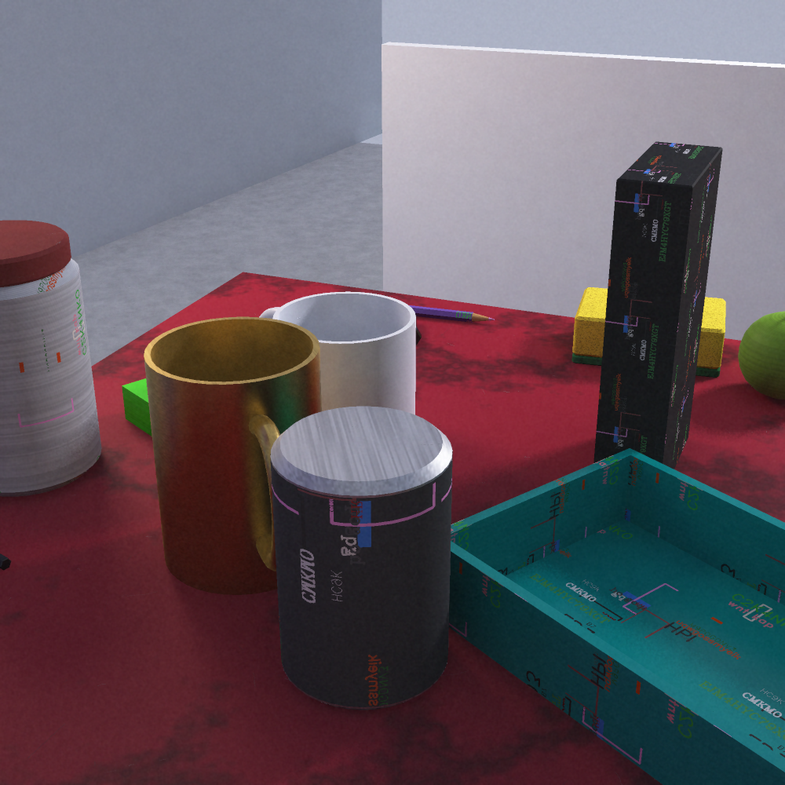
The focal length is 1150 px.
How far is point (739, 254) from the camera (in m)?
1.166
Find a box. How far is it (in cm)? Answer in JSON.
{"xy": [656, 300], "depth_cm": 58.4}
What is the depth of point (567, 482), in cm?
57.2
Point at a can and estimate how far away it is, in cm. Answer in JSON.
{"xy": [363, 554], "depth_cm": 44.4}
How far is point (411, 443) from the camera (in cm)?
46.3
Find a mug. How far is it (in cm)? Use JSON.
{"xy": [225, 442], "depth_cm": 52.2}
